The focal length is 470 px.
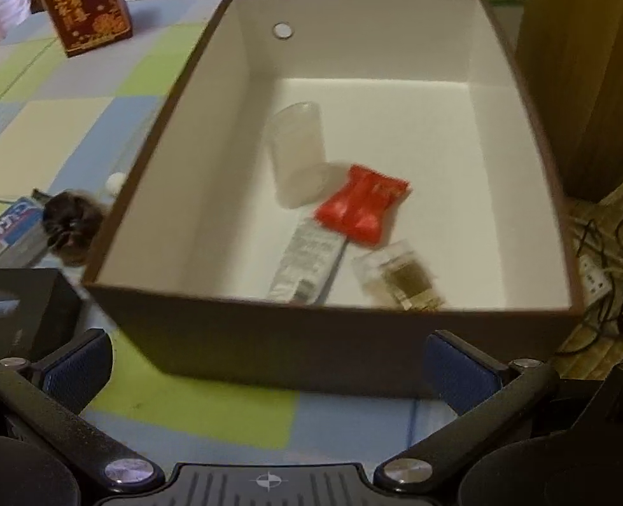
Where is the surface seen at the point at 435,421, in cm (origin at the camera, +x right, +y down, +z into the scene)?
(8.0, 10.7, 28.2)

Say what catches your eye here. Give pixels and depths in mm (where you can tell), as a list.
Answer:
- clear plastic cup (298, 152)
- clear packet (400, 276)
- white tube (308, 257): 343 mm
- black box (2, 321): 290 mm
- dark hair tie (72, 219)
- blue-white packet (6, 235): 364 mm

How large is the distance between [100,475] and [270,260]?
30.8 cm

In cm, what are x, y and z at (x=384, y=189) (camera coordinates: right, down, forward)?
(5.8, -5.0, 37.1)

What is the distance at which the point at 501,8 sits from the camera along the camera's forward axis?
0.42 meters

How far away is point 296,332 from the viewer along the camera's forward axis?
0.23 metres

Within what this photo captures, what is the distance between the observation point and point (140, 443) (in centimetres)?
28.3

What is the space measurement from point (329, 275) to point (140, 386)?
156 mm

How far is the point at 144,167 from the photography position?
277 mm

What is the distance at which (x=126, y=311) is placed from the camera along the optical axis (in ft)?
0.77

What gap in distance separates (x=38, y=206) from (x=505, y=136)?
0.41 meters

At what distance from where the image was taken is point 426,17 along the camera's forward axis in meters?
0.41

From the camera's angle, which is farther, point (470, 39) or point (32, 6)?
point (32, 6)

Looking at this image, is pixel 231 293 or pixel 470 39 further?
pixel 470 39

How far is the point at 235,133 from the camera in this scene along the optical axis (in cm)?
44.7

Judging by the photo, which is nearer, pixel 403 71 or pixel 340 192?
pixel 340 192

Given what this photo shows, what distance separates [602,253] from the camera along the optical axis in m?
0.69

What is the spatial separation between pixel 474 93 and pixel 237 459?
15.43 inches
